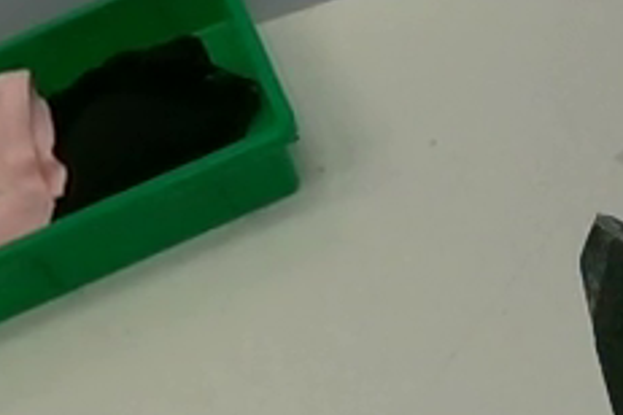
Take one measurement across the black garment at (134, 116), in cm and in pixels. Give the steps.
True span ≈ 13.7 cm
Edges: (56, 151), (232, 74)
Apparent span = √((232 − 56)² + (151 − 74)²) = 192 px
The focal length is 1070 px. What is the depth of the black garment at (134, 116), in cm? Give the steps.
Distance from the camera = focal length × true span / apparent span = 1070 × 13.7 / 192 = 76.3 cm
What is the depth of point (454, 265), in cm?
60.6
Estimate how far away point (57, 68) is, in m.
0.848
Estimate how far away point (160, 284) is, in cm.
67.1
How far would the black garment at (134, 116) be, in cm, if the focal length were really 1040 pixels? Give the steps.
Distance from the camera = focal length × true span / apparent span = 1040 × 13.7 / 192 = 74.2 cm
